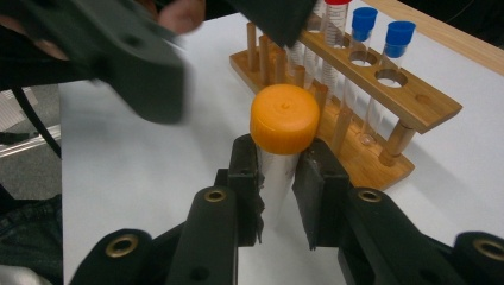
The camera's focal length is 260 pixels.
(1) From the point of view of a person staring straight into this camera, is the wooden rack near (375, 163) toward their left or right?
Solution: Left
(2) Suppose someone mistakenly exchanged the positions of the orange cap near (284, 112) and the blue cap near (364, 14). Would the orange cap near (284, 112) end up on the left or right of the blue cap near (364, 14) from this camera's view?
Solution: Right
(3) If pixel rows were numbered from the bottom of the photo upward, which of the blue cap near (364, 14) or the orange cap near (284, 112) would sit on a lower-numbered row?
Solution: The orange cap
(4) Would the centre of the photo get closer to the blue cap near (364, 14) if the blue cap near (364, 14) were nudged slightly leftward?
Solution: Yes
